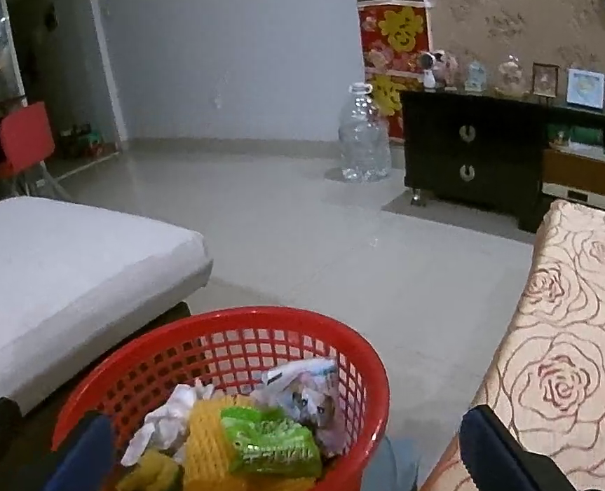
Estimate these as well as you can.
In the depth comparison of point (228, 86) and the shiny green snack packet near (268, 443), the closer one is the shiny green snack packet near (268, 443).
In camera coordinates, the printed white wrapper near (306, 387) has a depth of 0.28m.
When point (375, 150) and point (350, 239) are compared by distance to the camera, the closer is point (350, 239).
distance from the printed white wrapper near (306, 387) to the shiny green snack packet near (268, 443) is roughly 0.05m
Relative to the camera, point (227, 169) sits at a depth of 2.39m.
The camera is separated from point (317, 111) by 2.26m.
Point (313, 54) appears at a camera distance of 2.10m.
